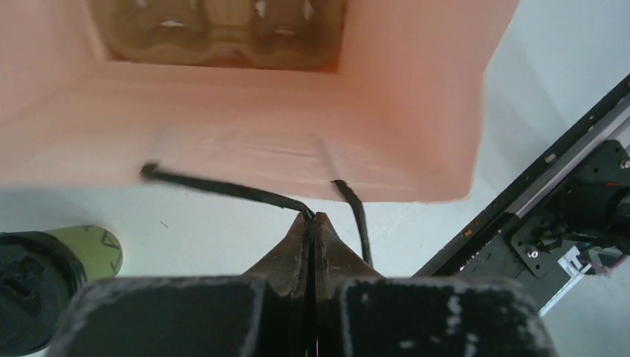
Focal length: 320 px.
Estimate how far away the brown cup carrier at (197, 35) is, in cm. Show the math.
Real span: about 22.3 cm
Endpoints: (102, 35), (342, 35)
Span in pixels = 342 - 102 = 240 px
Depth = focal length * real span / span in pixels = 320 * 22.3 / 240 = 29.7 cm
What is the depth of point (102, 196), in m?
0.333
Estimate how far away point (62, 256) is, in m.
0.232
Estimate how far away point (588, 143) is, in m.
0.415
